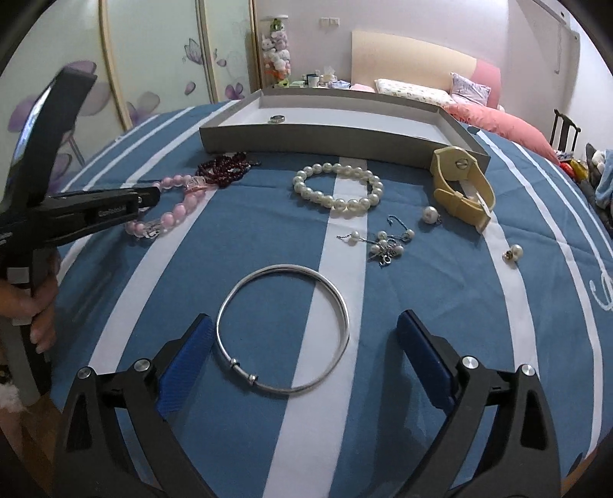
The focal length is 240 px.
Along the camera's viewing axis, the spot at pixel column 165, row 349 is 7.4 cm out.
From where the picture was taken, the spot at pixel column 375, row 276 is about 13.5 cm away.
The spot at pixel column 374, row 328 has a depth from the camera of 11.4 cm.
Straight-line distance, the spot at pixel column 375, row 276 to the spot at pixel column 165, row 349: 11.5 cm.
